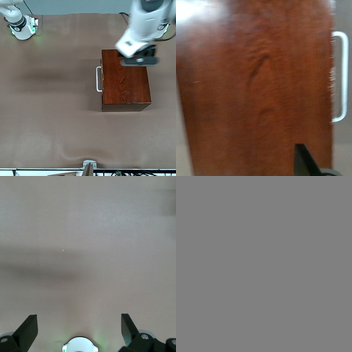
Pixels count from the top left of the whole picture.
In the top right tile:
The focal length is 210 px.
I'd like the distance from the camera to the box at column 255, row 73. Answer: In this image, the depth of the box at column 255, row 73 is roughly 33.4cm.
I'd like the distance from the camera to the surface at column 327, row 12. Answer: In this image, the depth of the surface at column 327, row 12 is roughly 30.1cm.
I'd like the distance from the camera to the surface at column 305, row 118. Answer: In this image, the depth of the surface at column 305, row 118 is roughly 35.2cm.
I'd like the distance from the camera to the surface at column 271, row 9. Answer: In this image, the depth of the surface at column 271, row 9 is roughly 30.3cm.
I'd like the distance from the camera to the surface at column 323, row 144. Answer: In this image, the depth of the surface at column 323, row 144 is roughly 36.5cm.
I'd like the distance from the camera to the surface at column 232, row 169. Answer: In this image, the depth of the surface at column 232, row 169 is roughly 39.3cm.
